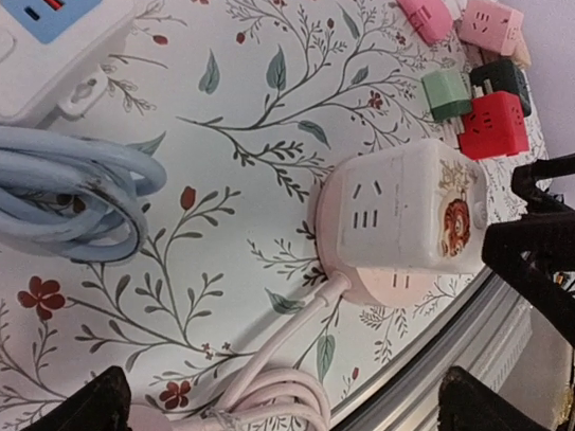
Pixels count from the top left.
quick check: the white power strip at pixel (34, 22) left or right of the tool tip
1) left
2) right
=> 1)
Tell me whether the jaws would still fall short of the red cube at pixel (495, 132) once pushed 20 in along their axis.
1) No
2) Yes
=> 1)
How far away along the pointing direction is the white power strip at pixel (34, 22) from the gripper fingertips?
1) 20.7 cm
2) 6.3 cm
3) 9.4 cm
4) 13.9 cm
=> 2)
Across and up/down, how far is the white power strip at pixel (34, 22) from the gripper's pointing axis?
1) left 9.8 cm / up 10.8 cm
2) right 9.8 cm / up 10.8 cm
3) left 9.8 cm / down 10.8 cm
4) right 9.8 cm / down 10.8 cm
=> 1)
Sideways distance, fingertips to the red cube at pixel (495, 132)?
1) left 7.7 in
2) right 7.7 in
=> 2)
